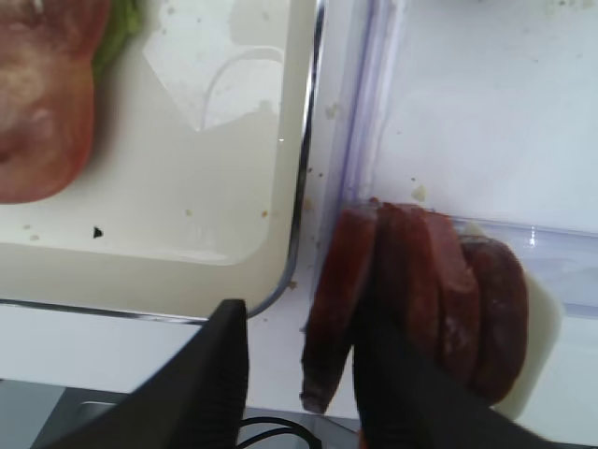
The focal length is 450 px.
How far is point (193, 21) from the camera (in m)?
0.145
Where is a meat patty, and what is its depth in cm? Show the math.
Location: (497, 268)
Opposite edges: (492, 239), (502, 397)
Span in pixels = √((502 - 492)² + (397 - 239)²) = 158 px
True span ≈ 4.2 cm
Distance = focal length × true span / span in pixels = 450 × 4.2 / 158 = 12.0 cm
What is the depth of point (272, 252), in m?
0.174
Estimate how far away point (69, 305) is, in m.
0.160
